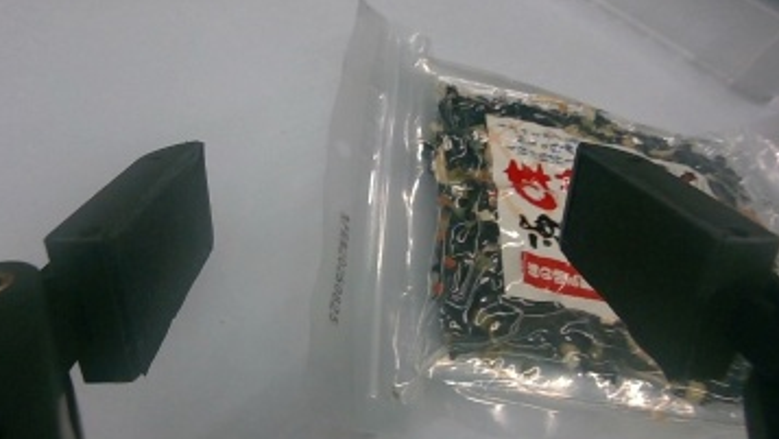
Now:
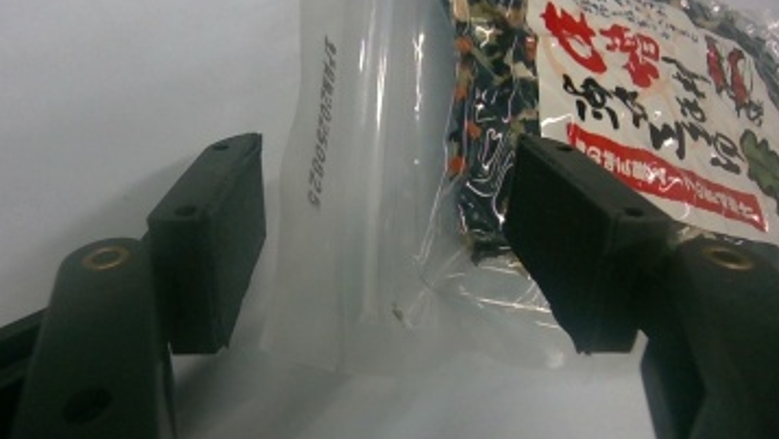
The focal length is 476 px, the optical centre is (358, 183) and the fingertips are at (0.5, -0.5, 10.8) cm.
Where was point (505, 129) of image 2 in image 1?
[474, 259]
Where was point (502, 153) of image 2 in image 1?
[473, 276]
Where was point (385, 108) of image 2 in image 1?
[384, 255]
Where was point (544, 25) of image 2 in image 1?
[507, 178]
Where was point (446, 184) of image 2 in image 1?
[429, 302]
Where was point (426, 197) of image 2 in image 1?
[415, 312]
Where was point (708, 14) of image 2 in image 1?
[663, 145]
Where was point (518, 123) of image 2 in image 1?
[483, 255]
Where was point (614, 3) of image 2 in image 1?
[566, 152]
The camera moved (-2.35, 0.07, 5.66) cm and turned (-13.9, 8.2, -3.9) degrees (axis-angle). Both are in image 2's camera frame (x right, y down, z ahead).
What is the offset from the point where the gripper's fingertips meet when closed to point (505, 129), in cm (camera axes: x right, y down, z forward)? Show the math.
Same point in image 1: (474, 259)
Lens distortion: small
Without the rotation = (474, 259) rotated by (13.9, -8.2, 3.9) degrees = (401, 147)
Disparity in x = 401 - 505 = -104 px
Pixels from centre = 401 - 358 = 43 px
Depth = (focal length * move right - pixels from centre * move ahead) / disparity = (476 * (-2.35) - 43 * 5.66) / (-104) = (-1118.6 - 243.38) / (-104) = -1361.98 / (-104) = 13.1 cm
Right of the camera = (x - centre x) * depth / focal length = (505 - 358) * 13.1 / 476 = 4.0 cm
Down from the camera = (y - centre y) * depth / focal length = (129 - 183) * 13.1 / 476 = -1.5 cm
Offset = (right, down, depth) - fingertips = (4.0, -1.5, 13.1) - (0.5, -0.5, 10.8) = (3.5, -1.0, 2.3) cm
Would the fingertips close on that exact spot? no
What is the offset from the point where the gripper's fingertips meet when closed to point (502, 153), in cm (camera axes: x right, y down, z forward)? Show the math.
Same point in image 1: (473, 276)
Lens distortion: small
Without the rotation = (473, 276) rotated by (13.9, -8.2, 3.9) degrees = (399, 163)
Disparity in x = 399 - 502 = -103 px
Pixels from centre = 399 - 358 = 41 px
Depth = (focal length * move right - pixels from centre * move ahead) / disparity = (476 * (-2.35) - 41 * 5.66) / (-103) = (-1118.6 - 232.06) / (-103) = -1350.66 / (-103) = 13.1 cm
Right of the camera = (x - centre x) * depth / focal length = (502 - 358) * 13.1 / 476 = 4.0 cm
Down from the camera = (y - centre y) * depth / focal length = (153 - 183) * 13.1 / 476 = -0.8 cm
Offset = (right, down, depth) - fingertips = (4.0, -0.8, 13.1) - (0.5, -0.5, 10.8) = (3.5, -0.3, 2.3) cm
Would the fingertips close on that exact spot? no
